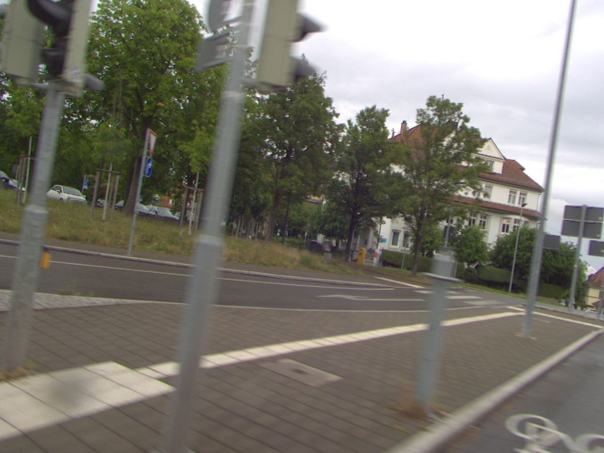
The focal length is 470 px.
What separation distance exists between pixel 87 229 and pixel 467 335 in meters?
13.9

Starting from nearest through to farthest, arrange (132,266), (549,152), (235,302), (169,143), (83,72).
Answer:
(83,72), (235,302), (549,152), (132,266), (169,143)

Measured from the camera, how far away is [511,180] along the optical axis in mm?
49677

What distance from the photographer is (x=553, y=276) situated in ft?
153

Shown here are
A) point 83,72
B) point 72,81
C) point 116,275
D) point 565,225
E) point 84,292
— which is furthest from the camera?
point 565,225

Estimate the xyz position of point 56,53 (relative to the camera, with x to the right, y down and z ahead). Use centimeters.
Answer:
(-187, -128, 378)

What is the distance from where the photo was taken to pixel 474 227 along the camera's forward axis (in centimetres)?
4472

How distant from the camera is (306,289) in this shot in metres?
13.1

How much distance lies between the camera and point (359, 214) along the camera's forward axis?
93.8 feet

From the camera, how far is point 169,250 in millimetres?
16637

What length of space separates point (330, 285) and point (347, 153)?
35.7 ft

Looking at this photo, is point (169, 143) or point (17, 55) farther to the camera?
point (169, 143)

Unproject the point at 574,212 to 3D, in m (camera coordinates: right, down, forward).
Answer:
(11.91, -0.58, 19.41)

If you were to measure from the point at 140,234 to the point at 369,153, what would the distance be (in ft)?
44.8

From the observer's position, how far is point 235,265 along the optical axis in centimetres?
1577

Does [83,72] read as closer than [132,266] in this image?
Yes

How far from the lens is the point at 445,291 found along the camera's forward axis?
4.00 meters

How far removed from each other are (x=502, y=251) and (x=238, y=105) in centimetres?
4704

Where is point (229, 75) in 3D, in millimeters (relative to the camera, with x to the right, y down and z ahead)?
(-429, -873, 2876)

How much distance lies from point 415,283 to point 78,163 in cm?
5778

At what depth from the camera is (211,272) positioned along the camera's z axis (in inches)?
111

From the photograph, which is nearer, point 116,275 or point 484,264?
point 116,275

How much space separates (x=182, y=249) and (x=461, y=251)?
28561 millimetres
